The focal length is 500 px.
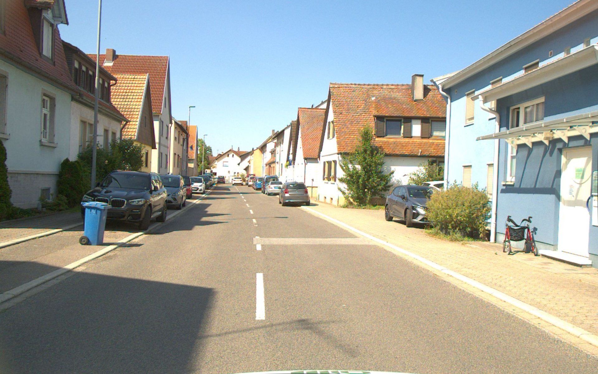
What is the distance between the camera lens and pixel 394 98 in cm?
3291

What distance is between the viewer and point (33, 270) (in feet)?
27.3

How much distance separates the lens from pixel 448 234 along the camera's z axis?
47.6 ft

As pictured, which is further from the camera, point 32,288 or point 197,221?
point 197,221

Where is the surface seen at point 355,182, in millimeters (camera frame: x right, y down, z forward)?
(3077, -91, 30076)

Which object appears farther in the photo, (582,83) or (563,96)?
(563,96)

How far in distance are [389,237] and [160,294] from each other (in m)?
8.61

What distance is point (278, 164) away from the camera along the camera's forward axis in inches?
2835

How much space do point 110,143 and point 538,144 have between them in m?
22.8

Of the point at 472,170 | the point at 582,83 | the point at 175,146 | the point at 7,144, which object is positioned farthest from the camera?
the point at 175,146

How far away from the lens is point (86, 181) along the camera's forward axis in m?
21.4

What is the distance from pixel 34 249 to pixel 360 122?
2400cm

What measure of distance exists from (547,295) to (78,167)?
18042 mm

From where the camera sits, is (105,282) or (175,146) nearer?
(105,282)

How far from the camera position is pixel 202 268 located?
9117 mm

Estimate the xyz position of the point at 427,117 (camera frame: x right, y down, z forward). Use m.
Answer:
(7.59, -3.89, 30.83)

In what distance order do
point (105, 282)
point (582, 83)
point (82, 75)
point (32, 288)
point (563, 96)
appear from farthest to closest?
point (82, 75) → point (563, 96) → point (582, 83) → point (105, 282) → point (32, 288)

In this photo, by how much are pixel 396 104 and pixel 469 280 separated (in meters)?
25.1

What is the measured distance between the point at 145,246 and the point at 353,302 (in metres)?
6.89

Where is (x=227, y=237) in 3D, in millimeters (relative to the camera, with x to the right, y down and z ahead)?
(-2161, 1445, 14241)

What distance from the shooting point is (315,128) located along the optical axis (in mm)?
46117

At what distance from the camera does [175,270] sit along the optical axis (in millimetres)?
8817

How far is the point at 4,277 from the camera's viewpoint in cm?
753
